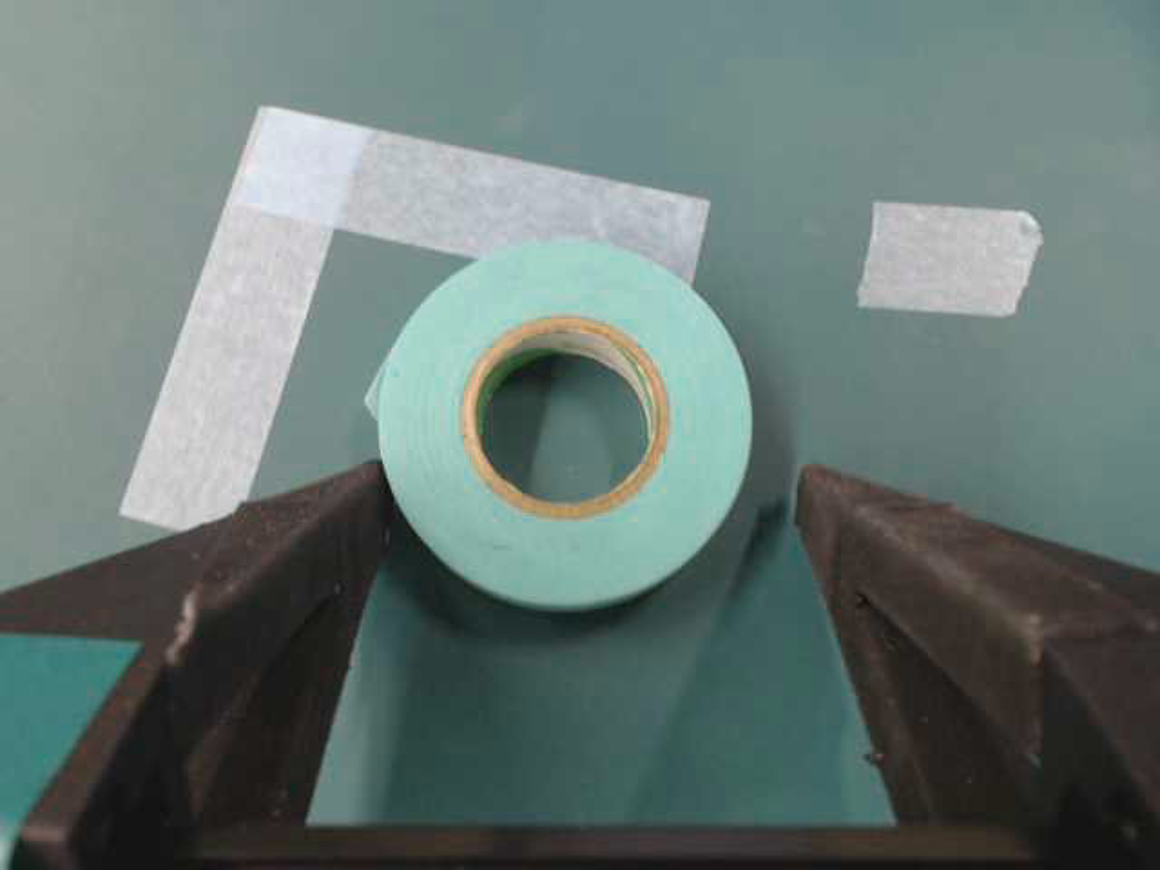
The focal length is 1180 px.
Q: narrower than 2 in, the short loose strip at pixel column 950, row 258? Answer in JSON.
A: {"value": true}
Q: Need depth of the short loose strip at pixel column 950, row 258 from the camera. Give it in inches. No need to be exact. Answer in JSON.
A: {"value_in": 7}
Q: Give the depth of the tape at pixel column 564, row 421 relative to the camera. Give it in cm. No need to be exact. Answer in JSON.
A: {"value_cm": 18}
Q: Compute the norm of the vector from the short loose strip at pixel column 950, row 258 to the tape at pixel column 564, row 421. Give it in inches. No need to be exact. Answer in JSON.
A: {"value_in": 3}
